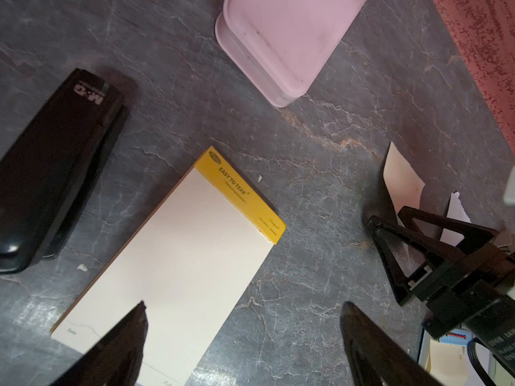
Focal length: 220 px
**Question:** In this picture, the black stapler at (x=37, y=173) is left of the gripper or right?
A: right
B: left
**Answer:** B

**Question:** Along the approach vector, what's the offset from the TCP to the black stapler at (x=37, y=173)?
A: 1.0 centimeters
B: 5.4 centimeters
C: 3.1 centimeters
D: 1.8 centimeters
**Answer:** C

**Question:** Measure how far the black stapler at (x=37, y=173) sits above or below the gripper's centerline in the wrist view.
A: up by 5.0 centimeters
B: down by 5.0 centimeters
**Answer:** A

